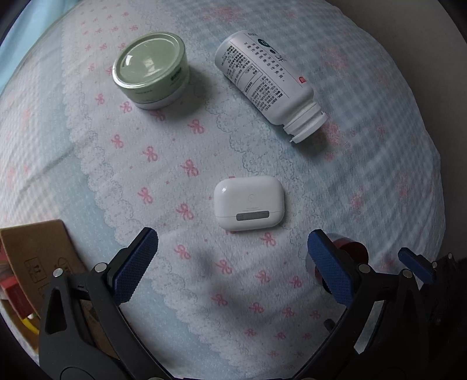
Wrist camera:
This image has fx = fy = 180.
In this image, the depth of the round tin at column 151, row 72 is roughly 11.4 centimeters.
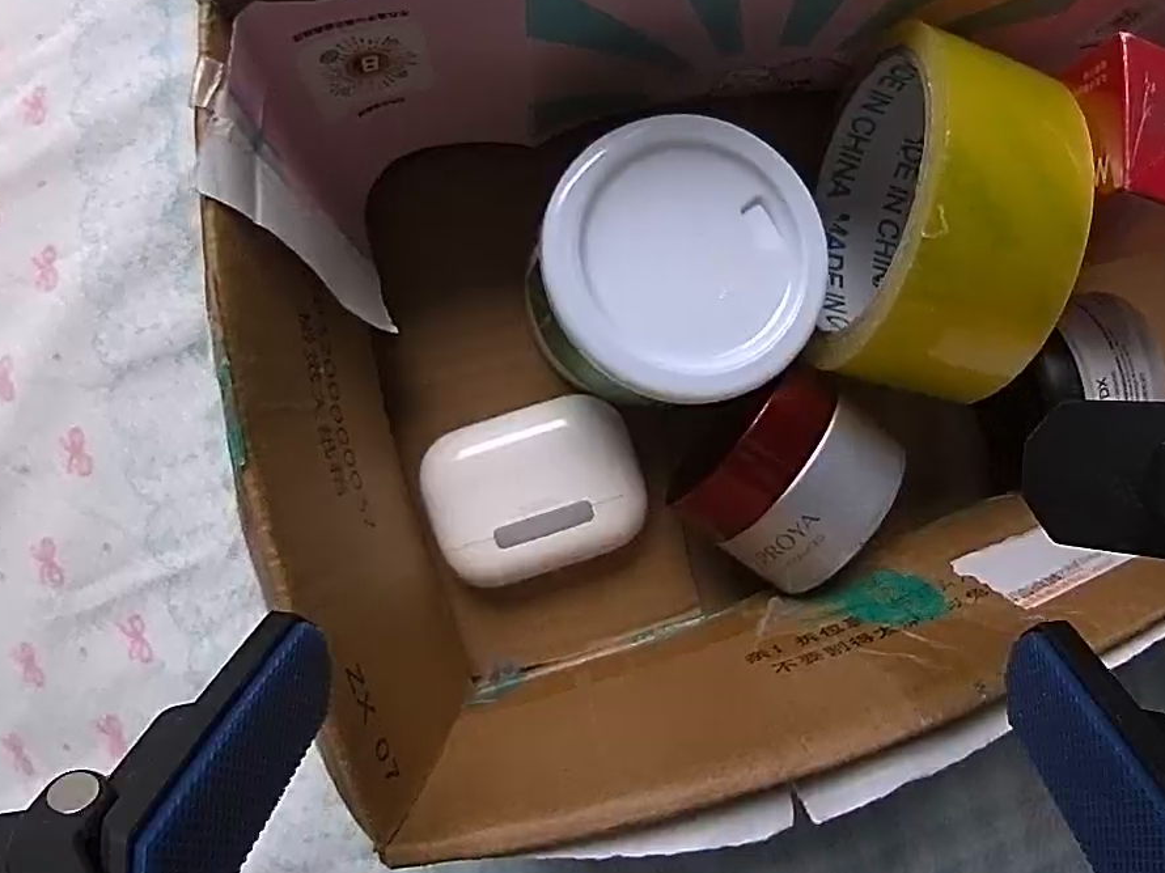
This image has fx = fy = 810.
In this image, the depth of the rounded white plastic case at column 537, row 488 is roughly 20.4 centimeters.
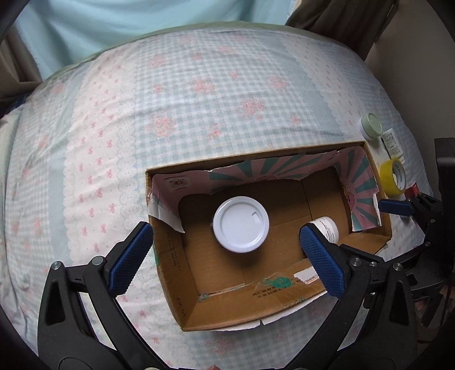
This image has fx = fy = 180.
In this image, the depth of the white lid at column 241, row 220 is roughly 20.3 centimeters.
